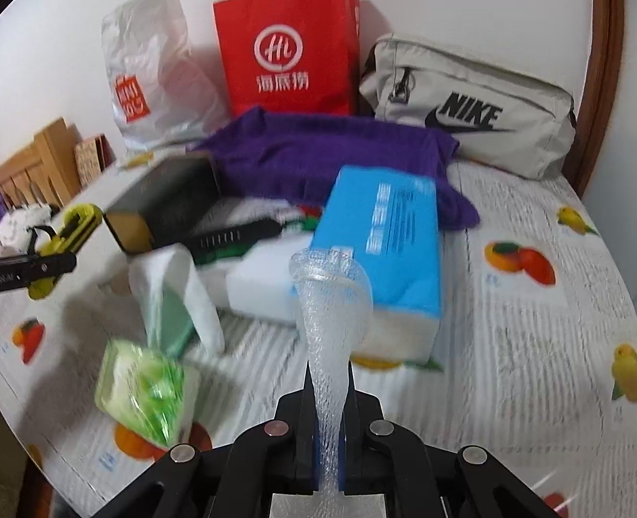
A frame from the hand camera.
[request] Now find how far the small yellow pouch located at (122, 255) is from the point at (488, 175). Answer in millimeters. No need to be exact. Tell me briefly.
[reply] I don't see the small yellow pouch anywhere in the frame.
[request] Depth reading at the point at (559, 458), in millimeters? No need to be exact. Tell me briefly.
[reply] Relative to the camera, the point at (559, 458) sits at a depth of 116 mm.
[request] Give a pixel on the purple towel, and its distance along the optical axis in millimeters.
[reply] (322, 155), 410 mm
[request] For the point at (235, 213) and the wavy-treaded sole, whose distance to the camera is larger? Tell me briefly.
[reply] I don't see any wavy-treaded sole in this image.
